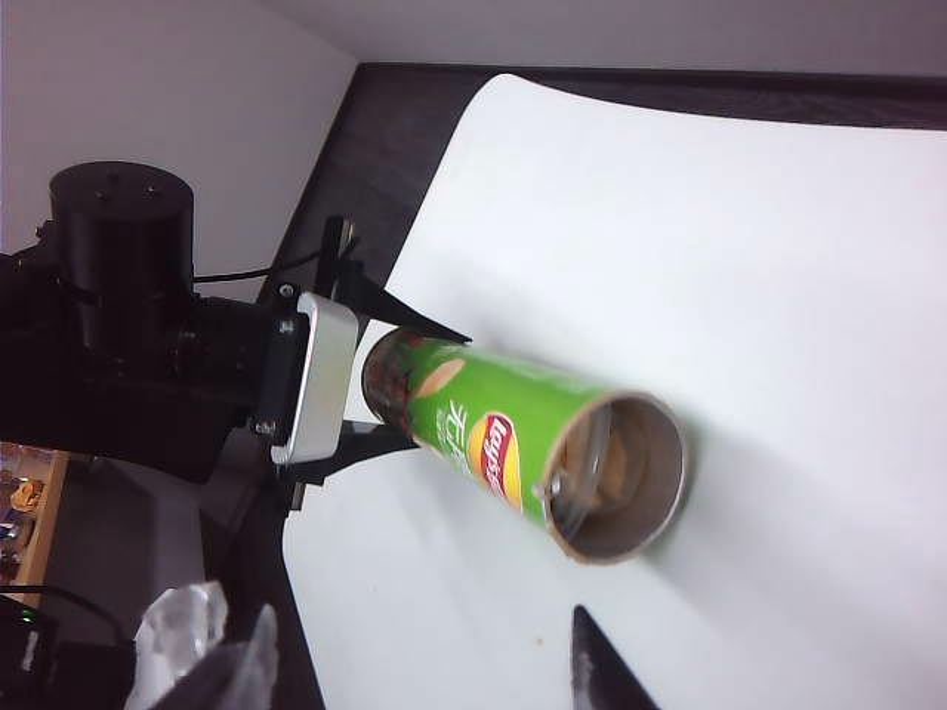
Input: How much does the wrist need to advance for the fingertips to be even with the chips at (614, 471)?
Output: 154mm.
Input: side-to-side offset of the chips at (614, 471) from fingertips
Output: Right: 61mm.
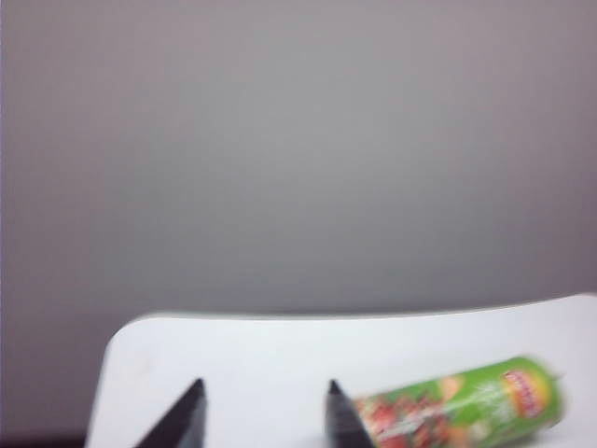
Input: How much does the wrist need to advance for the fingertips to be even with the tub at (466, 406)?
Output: 166mm.
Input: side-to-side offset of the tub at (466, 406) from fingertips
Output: Right: 137mm.
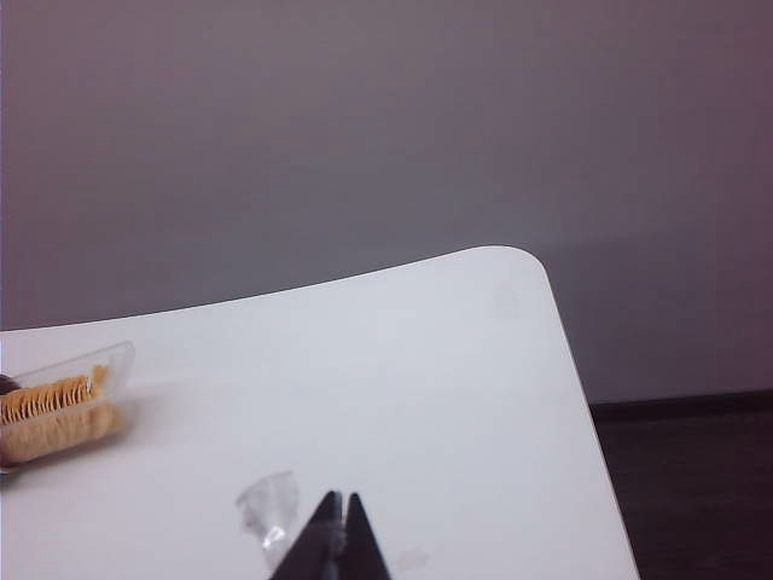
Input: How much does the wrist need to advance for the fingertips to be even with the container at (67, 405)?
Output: 204mm.
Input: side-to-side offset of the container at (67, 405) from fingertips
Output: Left: 211mm.
